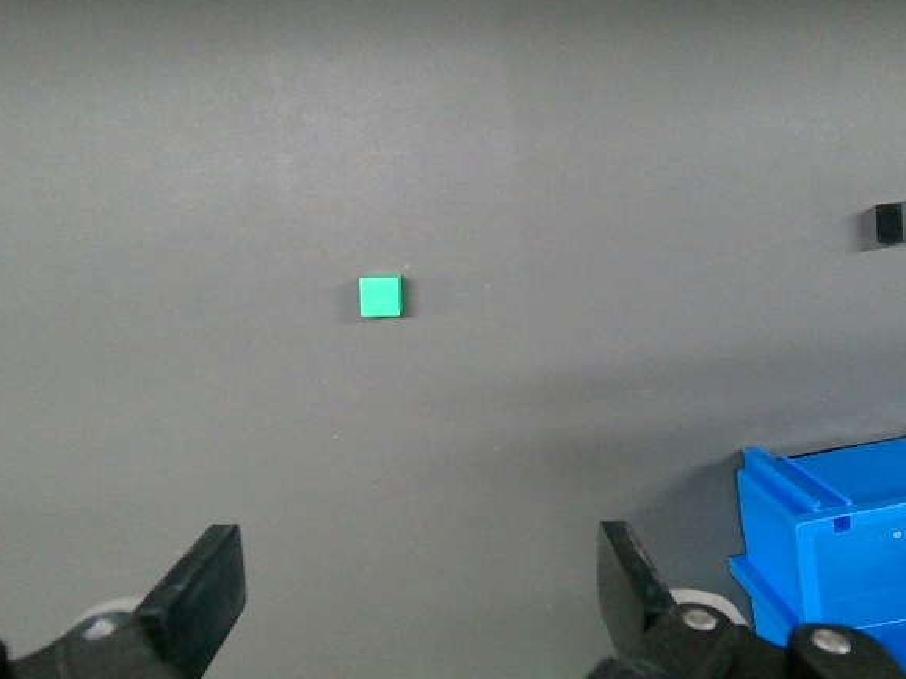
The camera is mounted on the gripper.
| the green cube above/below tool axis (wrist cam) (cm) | 6.6 up |
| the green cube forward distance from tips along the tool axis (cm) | 39.8 |
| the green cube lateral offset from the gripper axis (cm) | 6.3 left |
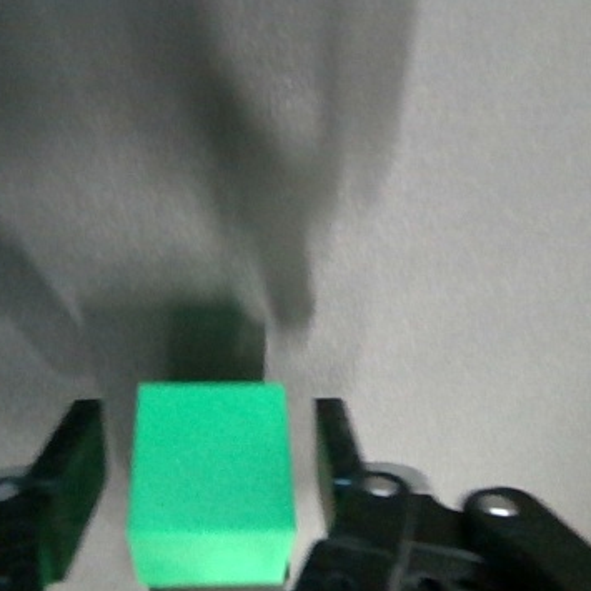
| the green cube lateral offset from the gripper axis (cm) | 0.4 right |
